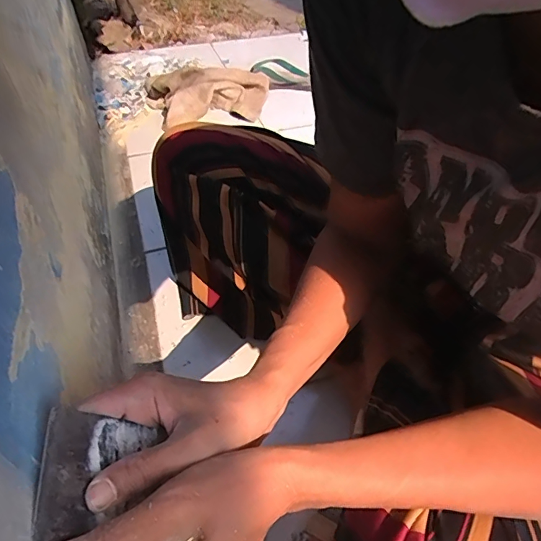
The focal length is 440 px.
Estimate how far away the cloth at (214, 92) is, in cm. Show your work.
Opposite edges: (148, 100), (269, 89)
Physical size ~ 28.8 cm
Size in the image = sqrt((269 - 148)**2 + (100 - 89)**2) = 121 px
Distance = focal length * physical size / size in the image = 440 * 28.8 / 121 = 104.7 cm
